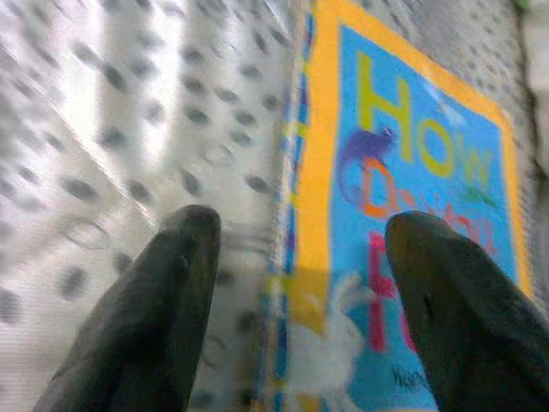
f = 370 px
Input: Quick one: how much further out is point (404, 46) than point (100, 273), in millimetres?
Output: Point (404, 46) sits 87 mm further back.
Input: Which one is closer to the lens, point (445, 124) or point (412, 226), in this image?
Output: That's point (412, 226).
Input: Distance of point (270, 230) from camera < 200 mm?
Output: yes
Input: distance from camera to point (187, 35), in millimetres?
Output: Depth: 127 mm.
